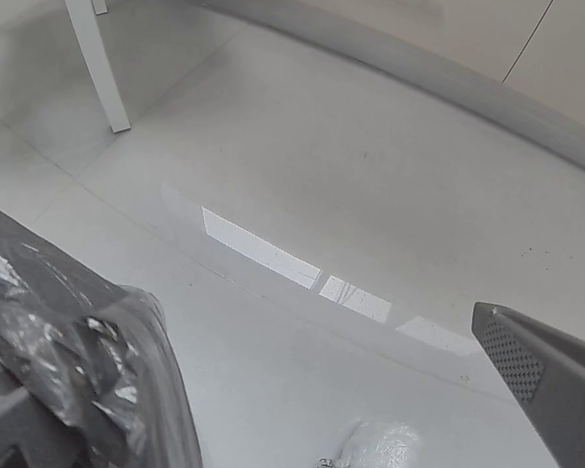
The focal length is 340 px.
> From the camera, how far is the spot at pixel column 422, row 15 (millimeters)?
Close to 394 mm.
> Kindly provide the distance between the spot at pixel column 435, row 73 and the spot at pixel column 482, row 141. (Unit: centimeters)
roughly 14.3 cm
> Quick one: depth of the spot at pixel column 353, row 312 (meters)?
Looks like 0.373 m.
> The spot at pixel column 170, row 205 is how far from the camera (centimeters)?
It's 40.0 cm away.
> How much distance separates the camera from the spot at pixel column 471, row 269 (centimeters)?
Its depth is about 40.9 cm.
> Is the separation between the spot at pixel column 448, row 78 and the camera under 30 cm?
Nope
